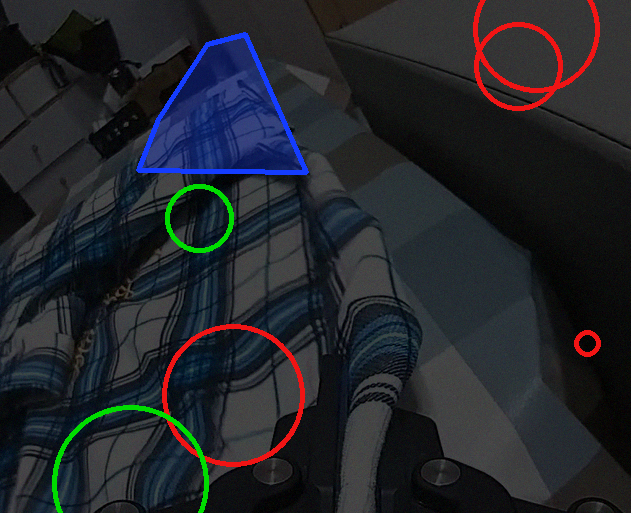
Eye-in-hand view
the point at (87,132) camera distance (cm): 139.6
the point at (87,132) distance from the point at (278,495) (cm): 155.2
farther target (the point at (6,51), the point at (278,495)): point at (6,51)
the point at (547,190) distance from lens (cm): 15.8
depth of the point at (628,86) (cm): 12.7
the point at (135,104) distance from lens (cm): 123.9
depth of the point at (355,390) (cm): 10.3
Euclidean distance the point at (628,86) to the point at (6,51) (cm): 163.5
